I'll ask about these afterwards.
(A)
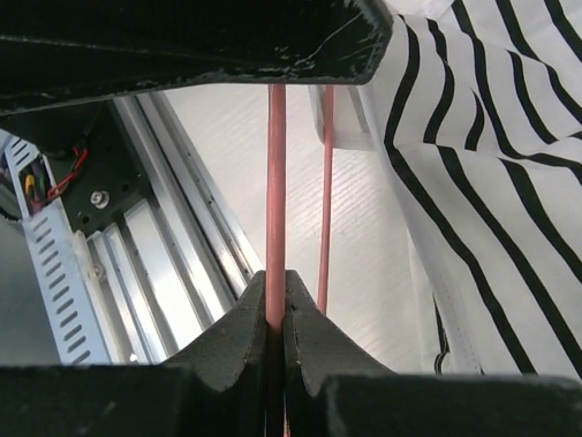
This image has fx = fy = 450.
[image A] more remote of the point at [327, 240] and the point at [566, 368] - The point at [327, 240]
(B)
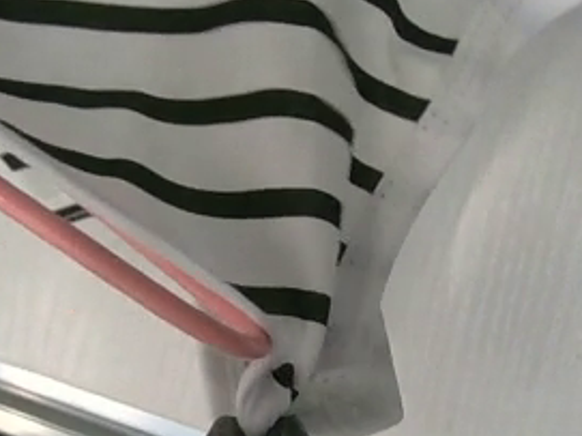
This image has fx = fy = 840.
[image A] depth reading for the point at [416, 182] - 0.180 m
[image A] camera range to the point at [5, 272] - 0.361 m
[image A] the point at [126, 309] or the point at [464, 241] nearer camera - The point at [464, 241]
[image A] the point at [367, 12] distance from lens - 0.072 m
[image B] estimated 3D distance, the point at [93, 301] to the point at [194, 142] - 0.065 m
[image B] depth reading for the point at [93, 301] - 0.250 m
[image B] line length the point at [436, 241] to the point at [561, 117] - 0.044 m
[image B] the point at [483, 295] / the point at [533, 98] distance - 0.051 m
